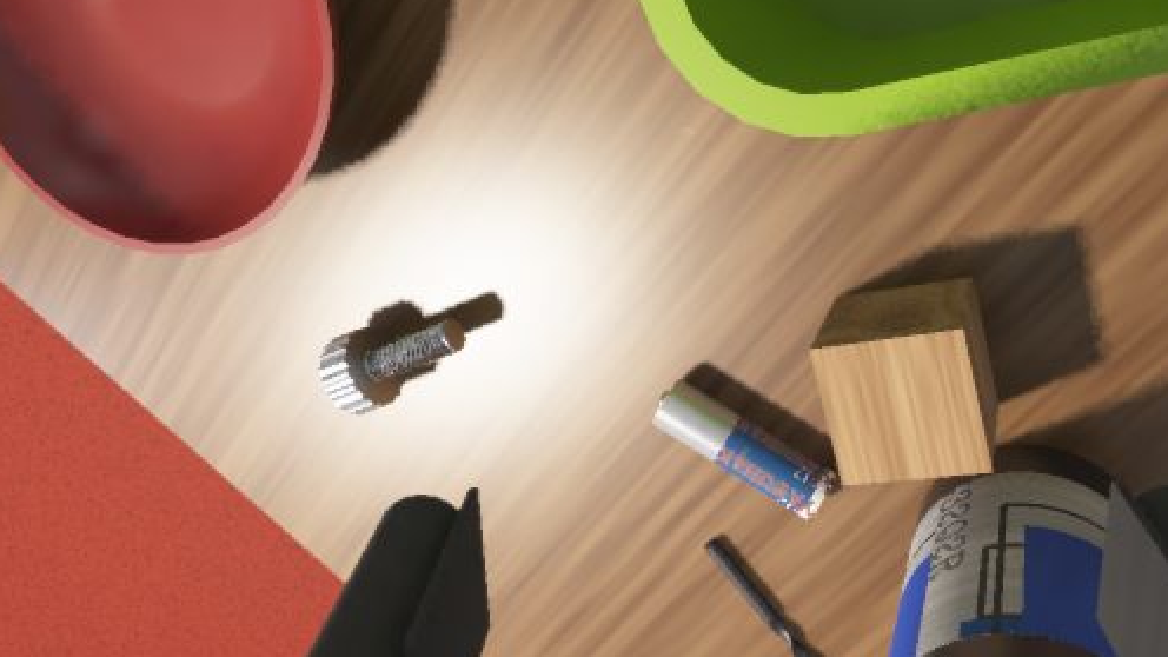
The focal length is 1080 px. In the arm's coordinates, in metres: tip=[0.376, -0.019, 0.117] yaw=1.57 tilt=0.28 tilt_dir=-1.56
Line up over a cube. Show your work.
Cube: at (907, 385)
Going straight down, the gripper lands at: (907, 253)
Error right in the picture: about 0.005 m
Error up in the picture: about -0.019 m
Picture right, in the arm's axes = (cos(yaw), sin(yaw)) = (cos(1.57), sin(1.57)) = (0.001, 1.000)
Picture up, in the arm's axes = (-sin(yaw), cos(yaw)) = (-1.000, 0.001)
Move = error right * picture right + error up * picture up = 0.005 * (0.001, 1.000) + (-0.019) * (-1.000, 0.001) = (0.019, 0.005) m
Goal = tip + move = (0.376, -0.019) + (0.019, 0.005) = (0.395, -0.014) m
Length of the move = sqrt(0.019^2 + 0.005^2) = 0.01965 m
Lined up before moving (within 0.02 m)? 0.01965 < 0.02, so yes
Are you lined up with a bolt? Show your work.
Bolt: at (380, 363)
Going straight down, the gripper lands at: (907, 253)
Error right in the picture: about -0.145 m
Error up in the picture: about -0.039 m
Picture right, in the arm's axes = (cos(yaw), sin(yaw)) = (cos(1.57), sin(1.57)) = (0.001, 1.000)
Picture up, in the arm's axes = (-sin(yaw), cos(yaw)) = (-1.000, 0.001)
Move = error right * picture right + error up * picture up = -0.145 * (0.001, 1.000) + (-0.039) * (-1.000, 0.001) = (0.039, -0.145) m
Goal = tip + move = (0.376, -0.019) + (0.039, -0.145) = (0.415, -0.164) m
Length of the move = sqrt(0.039^2 + (-0.145)^2) = 0.150 m
Lined up (within 0.02 m)? 0.150 >= 0.02, so no
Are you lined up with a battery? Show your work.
Battery: at (742, 448)
Going straight down, the gripper lands at: (907, 253)
Error right in the picture: about -0.039 m
Error up in the picture: about -0.053 m
Picture right, in the arm's axes = (cos(yaw), sin(yaw)) = (cos(1.57), sin(1.57)) = (0.001, 1.000)
Picture up, in the arm's axes = (-sin(yaw), cos(yaw)) = (-1.000, 0.001)
Move = error right * picture right + error up * picture up = -0.039 * (0.001, 1.000) + (-0.053) * (-1.000, 0.001) = (0.053, -0.039) m
Goal = tip + move = (0.376, -0.019) + (0.053, -0.039) = (0.429, -0.058) m
Length of the move = sqrt(0.053^2 + (-0.039)^2) = 0.066 m
Lined up (within 0.02 m)? 0.066 >= 0.02, so no
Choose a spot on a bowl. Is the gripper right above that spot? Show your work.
Bowl: at (133, 8)
Going straight down, the gripper lands at: (907, 253)
Error right in the picture: about -0.221 m
Error up in the picture: about 0.057 m
Picture right, in the arm's axes = (cos(yaw), sin(yaw)) = (cos(1.57), sin(1.57)) = (0.001, 1.000)
Picture up, in the arm's axes = (-sin(yaw), cos(yaw)) = (-1.000, 0.001)
Move = error right * picture right + error up * picture up = -0.221 * (0.001, 1.000) + 0.057 * (-1.000, 0.001) = (-0.057, -0.221) m
Goal = tip + move = (0.376, -0.019) + (-0.057, -0.221) = (0.319, -0.240) m
Length of the move = sqrt((-0.057)^2 + (-0.221)^2) = 0.228 m
Lined up (within 0.02 m)? 0.228 >= 0.02, so no
